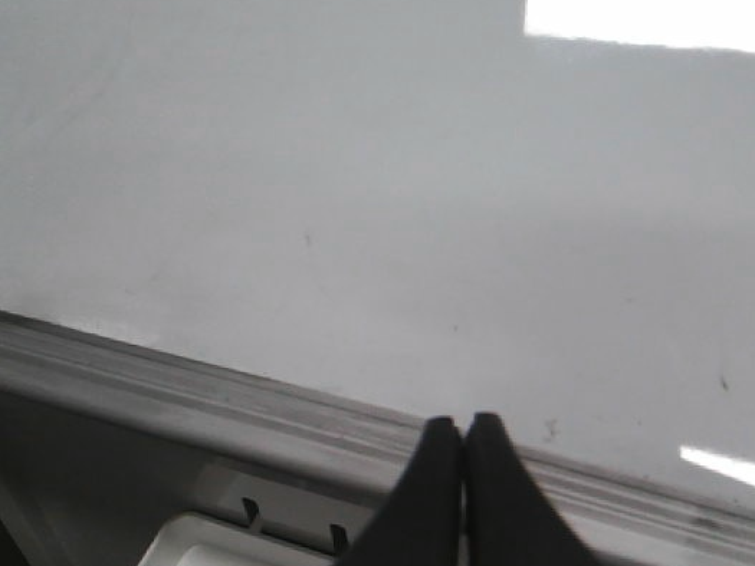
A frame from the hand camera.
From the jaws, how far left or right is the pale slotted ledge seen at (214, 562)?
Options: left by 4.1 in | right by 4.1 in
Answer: left by 4.1 in
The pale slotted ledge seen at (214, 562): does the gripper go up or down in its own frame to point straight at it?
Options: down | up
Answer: down
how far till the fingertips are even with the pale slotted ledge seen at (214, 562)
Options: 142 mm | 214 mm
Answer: 142 mm
